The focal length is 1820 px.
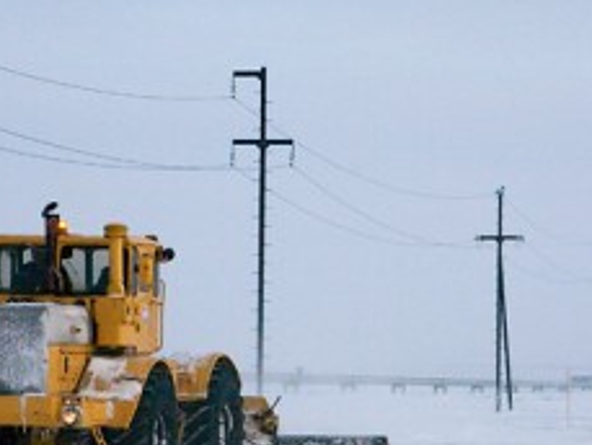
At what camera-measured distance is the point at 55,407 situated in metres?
22.0

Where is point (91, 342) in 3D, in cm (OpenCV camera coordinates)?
(-261, 154, 2329)

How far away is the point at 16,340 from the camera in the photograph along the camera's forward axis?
2216cm

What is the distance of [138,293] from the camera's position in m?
23.9

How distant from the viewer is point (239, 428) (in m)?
26.5

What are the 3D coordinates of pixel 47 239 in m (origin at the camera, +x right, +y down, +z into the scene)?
(-3.20, 0.22, 23.57)

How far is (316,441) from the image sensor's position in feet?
89.6

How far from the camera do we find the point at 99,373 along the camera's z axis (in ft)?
74.3

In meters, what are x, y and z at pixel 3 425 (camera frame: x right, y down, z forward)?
(-3.64, 2.53, 22.71)

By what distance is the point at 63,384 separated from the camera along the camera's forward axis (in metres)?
22.4

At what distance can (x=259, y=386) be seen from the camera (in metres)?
46.6

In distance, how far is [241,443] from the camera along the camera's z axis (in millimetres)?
26605
